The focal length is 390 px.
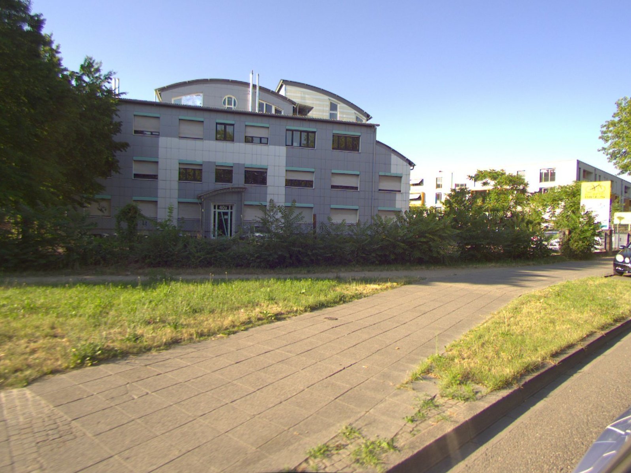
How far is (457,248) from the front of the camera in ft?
50.3

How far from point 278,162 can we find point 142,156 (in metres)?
10.9

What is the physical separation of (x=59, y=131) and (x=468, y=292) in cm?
2017

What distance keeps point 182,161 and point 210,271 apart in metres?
22.7

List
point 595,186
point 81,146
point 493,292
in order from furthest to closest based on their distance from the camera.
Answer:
point 595,186 > point 81,146 > point 493,292

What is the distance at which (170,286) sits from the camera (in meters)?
7.28

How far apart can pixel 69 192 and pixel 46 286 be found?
67.3 ft

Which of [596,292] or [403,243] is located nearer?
[596,292]

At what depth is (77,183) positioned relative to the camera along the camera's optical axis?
22.6m

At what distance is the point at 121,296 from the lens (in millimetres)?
6391

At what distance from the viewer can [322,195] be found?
114 feet

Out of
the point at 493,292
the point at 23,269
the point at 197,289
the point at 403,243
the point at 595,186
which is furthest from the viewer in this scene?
the point at 595,186

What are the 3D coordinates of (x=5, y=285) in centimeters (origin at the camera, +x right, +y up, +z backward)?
(-618, -94, -765)

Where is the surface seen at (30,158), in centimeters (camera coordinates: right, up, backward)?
(-1118, 295, -1504)

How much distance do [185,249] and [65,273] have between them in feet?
11.0

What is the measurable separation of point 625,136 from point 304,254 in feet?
133

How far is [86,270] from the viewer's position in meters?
10.9

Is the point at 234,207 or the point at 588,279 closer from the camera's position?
the point at 588,279

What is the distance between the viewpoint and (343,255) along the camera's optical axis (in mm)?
13070

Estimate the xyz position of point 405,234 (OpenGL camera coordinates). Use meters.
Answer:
(3.08, 0.07, -13.50)

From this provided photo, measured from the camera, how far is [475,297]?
25.9 ft

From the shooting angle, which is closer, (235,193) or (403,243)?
(403,243)

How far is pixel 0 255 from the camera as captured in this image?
10.5 meters
